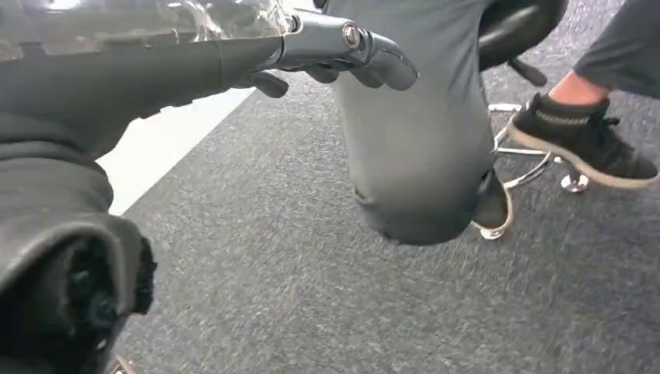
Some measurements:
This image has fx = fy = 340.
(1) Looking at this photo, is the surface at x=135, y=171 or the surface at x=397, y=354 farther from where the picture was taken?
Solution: The surface at x=135, y=171
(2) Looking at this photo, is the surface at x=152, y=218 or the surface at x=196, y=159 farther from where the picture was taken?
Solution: The surface at x=196, y=159
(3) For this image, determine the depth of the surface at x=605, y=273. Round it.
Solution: 0.6 m
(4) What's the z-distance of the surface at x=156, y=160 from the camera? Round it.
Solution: 1.8 m
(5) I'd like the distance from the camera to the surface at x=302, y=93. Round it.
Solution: 1.7 m
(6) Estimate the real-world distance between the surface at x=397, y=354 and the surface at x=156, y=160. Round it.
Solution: 1.6 m
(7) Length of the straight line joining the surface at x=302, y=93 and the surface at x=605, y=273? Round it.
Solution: 1.4 m
